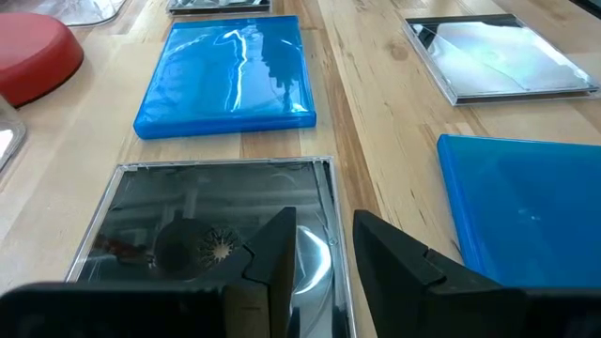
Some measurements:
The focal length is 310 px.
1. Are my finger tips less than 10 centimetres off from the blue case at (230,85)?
nope
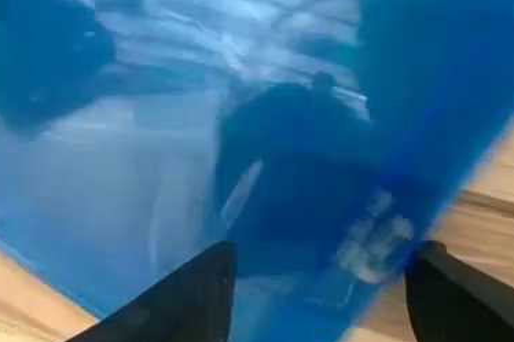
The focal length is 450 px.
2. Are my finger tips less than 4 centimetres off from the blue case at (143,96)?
nope
